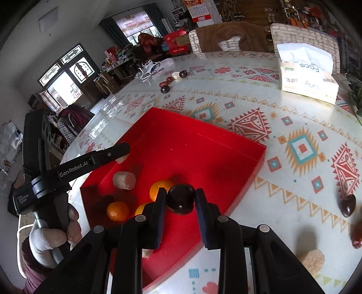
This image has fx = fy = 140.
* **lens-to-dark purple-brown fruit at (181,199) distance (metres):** 0.10
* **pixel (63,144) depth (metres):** 2.33
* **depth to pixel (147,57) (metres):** 2.70
